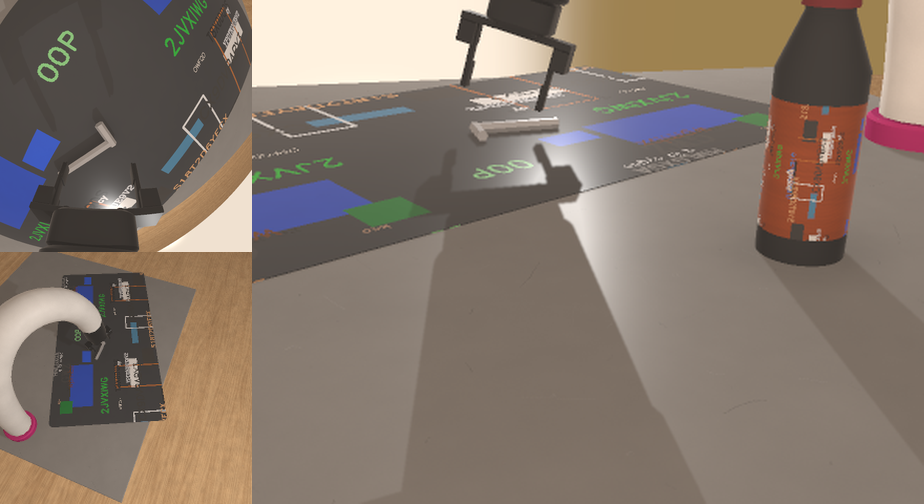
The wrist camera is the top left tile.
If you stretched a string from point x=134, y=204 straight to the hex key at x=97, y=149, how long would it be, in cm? roughly 13.8 cm
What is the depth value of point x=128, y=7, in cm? It's 12.1 cm away.
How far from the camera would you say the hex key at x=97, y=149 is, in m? Depth: 0.157 m.
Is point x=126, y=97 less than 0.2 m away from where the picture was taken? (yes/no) yes
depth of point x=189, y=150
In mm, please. Maybe 227 mm.
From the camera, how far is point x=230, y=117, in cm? 24.9 cm, roughly.
